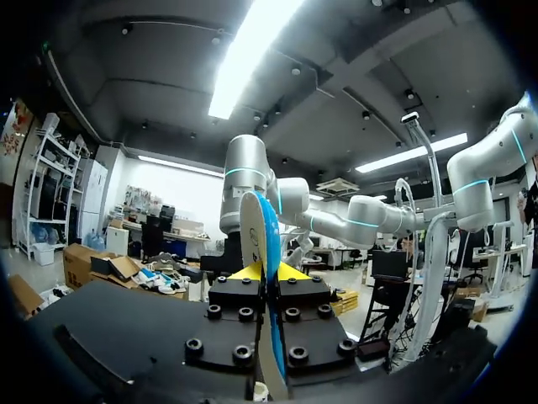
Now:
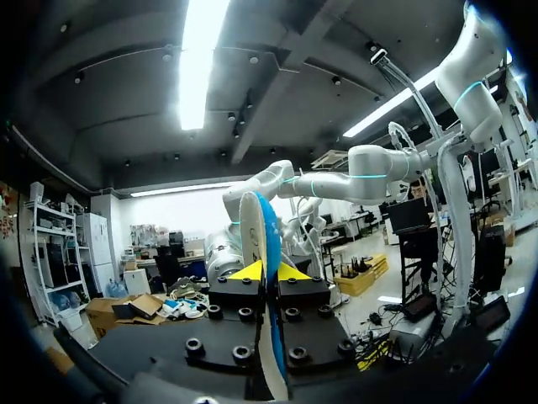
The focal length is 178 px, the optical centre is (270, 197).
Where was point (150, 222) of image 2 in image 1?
[147, 188]
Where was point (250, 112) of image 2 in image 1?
[276, 118]
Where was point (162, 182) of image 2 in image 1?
[172, 155]
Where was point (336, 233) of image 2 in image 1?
[319, 258]
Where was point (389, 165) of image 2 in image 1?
[383, 218]
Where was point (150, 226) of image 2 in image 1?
[146, 192]
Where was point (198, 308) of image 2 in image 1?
[172, 286]
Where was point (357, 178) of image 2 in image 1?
[351, 223]
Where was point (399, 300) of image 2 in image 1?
[357, 339]
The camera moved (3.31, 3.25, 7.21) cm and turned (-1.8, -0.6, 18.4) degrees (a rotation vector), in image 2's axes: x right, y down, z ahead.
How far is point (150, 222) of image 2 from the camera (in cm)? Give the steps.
In image 1: (147, 188)
Lens distortion: too large to triangulate
Estimated depth: about 402.3 cm
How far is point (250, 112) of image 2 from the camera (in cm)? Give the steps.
In image 1: (276, 118)
Lens distortion: too large to triangulate
Estimated depth: about 295.5 cm
